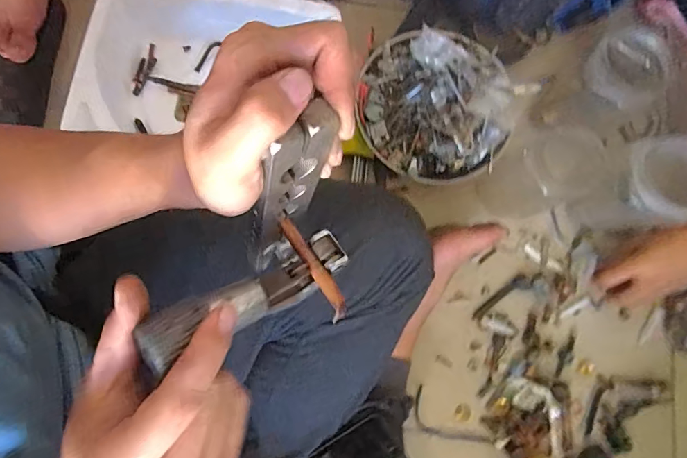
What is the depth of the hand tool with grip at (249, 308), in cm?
24.8
